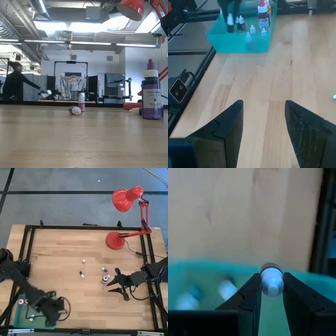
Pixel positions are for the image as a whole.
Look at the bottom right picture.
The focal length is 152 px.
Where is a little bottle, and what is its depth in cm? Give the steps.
Location: (271, 280)
Endpoints: (262, 280), (283, 278)
Span in pixels = √((283 − 262)² + (280 − 278)²) = 21 px
True span ≈ 1.3 cm
Depth = focal length × true span ÷ span in pixels = 152 × 1.3 ÷ 21 = 9.4 cm
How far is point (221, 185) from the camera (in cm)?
18.4
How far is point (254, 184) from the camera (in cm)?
19.2
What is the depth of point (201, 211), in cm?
18.3
